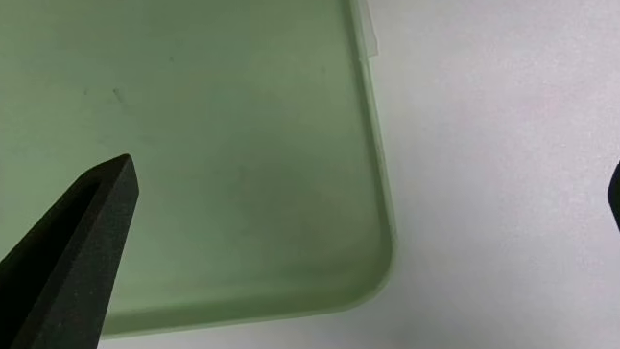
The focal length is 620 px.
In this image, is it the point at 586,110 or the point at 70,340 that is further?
the point at 586,110

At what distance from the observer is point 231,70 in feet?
0.866

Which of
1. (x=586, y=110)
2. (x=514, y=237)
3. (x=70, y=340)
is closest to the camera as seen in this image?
(x=70, y=340)

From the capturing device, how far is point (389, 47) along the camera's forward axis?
0.256 m

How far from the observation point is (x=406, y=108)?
0.865ft

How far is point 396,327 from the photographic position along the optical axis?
30.1cm

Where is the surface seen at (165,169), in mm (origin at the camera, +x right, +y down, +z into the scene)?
(-65, -2, 283)

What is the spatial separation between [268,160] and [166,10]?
0.247 feet

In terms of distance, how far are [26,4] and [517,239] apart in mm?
234

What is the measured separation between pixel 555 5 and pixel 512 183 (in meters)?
0.075

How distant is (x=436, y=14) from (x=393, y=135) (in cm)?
5.2

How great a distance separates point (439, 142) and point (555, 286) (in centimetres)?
8.9

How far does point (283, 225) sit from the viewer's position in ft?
0.941

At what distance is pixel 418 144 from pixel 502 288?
81 mm

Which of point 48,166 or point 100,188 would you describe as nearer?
point 100,188

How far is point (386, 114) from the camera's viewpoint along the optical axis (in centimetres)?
26.5

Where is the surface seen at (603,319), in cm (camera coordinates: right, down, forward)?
(13.8, 6.9, 28.8)

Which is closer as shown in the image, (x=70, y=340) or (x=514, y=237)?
(x=70, y=340)

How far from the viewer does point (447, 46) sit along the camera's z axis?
25.3cm

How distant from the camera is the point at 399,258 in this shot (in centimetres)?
28.8

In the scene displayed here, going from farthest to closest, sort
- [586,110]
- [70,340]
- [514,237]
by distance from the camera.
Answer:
[514,237]
[586,110]
[70,340]

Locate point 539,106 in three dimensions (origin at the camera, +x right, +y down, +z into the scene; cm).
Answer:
(9.5, -2.8, 25.7)

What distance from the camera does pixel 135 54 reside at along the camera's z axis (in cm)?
26.6
